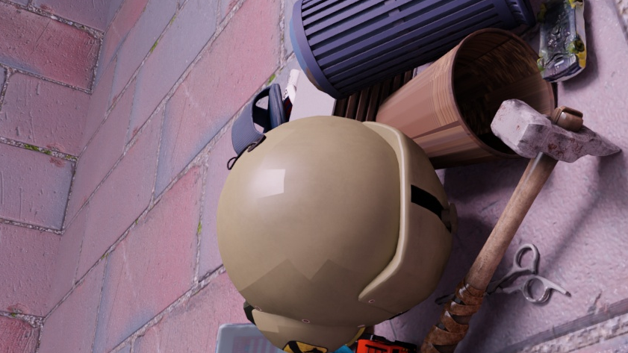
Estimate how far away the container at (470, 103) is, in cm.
73.9
